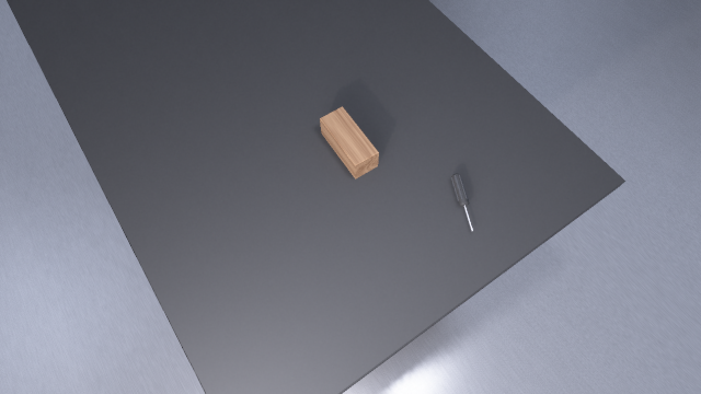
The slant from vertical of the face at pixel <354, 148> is 90 degrees.
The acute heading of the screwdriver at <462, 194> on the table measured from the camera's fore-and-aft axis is 8 degrees.
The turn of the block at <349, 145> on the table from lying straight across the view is 57 degrees.
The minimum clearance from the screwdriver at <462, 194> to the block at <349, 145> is 14.3 centimetres.
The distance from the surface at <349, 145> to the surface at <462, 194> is 23.2 centimetres.
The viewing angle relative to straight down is 26 degrees.
